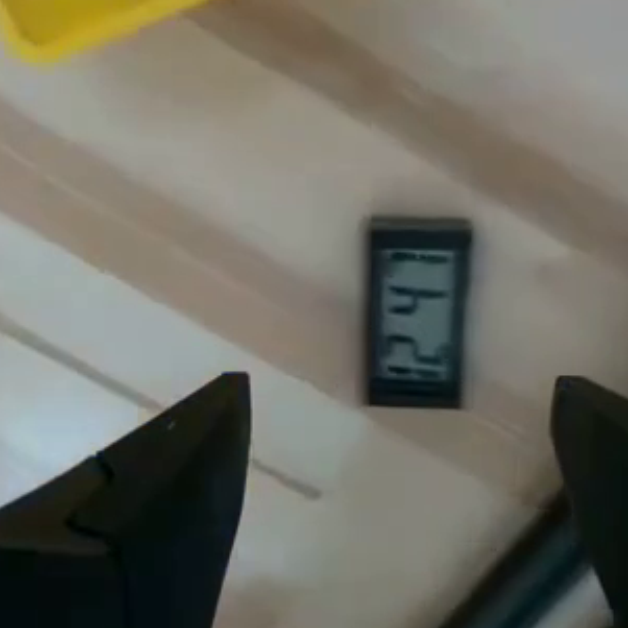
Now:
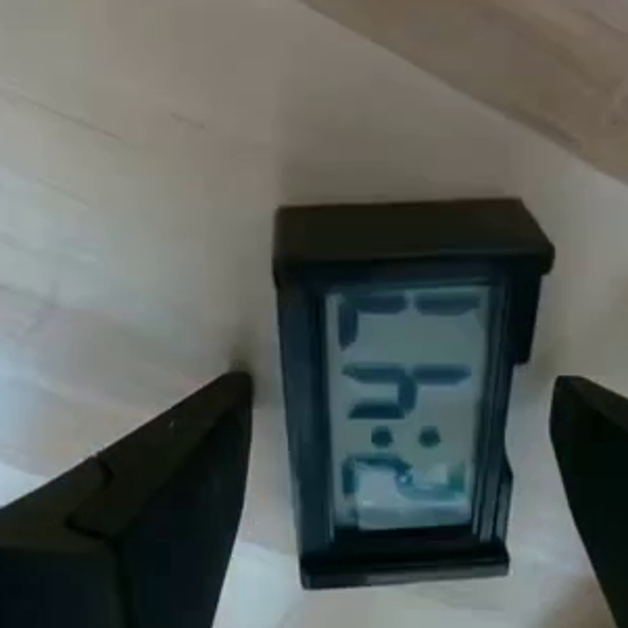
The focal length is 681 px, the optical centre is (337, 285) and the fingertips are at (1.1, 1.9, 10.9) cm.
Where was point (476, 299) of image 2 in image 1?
[447, 258]
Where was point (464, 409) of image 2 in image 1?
[443, 314]
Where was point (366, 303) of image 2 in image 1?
[397, 255]
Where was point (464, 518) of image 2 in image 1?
[443, 376]
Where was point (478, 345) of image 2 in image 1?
[450, 281]
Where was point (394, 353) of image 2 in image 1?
[410, 281]
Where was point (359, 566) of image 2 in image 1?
[391, 395]
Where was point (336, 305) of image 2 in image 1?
[387, 255]
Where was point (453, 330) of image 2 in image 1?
[437, 272]
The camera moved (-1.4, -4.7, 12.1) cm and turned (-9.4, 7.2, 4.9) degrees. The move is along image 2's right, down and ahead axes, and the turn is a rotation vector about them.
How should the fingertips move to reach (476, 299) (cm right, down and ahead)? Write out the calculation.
Match in image 1: (447, 258)
Lens distortion: small
Without the rotation = (447, 258) rotated by (9.4, -7.2, -4.9) degrees = (354, 140)
Disparity in y = 140 - 299 = -159 px
Pixels from centre = 140 - 285 = -145 px
Depth = (focal length * move down - pixels from centre * move ahead) / disparity = (681 * (-4.7) - (-145) * 12.1) / (-159) = (-3200.7 - (-1754.5)) / (-159) = -1446.2 / (-159) = 9.1 cm
Right of the camera = (x - centre x) * depth / focal length = (476 - 337) * 9.1 / 681 = 1.9 cm
Down from the camera = (y - centre y) * depth / focal length = (299 - 285) * 9.1 / 681 = 0.2 cm
Offset = (right, down, depth) - fingertips = (1.9, 0.2, 9.1) - (1.1, 1.9, 10.9) = (0.8, -1.7, -1.8) cm
Is that point where the fingertips would close? no
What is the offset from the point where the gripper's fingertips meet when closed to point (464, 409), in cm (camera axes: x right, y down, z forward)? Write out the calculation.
Match in image 1: (443, 314)
Lens distortion: small
Without the rotation = (443, 314) rotated by (9.4, -7.2, -4.9) degrees = (354, 197)
Disparity in y = 197 - 409 = -212 px
Pixels from centre = 197 - 285 = -88 px
Depth = (focal length * move down - pixels from centre * move ahead) / disparity = (681 * (-4.7) - (-88) * 12.1) / (-212) = (-3200.7 - (-1064.8)) / (-212) = -2135.9 / (-212) = 10.1 cm
Right of the camera = (x - centre x) * depth / focal length = (464 - 337) * 10.1 / 681 = 1.9 cm
Down from the camera = (y - centre y) * depth / focal length = (409 - 285) * 10.1 / 681 = 1.8 cm
Offset = (right, down, depth) - fingertips = (1.9, 1.8, 10.1) - (1.1, 1.9, 10.9) = (0.8, -0.1, -0.8) cm
Is that point where the fingertips would close? yes
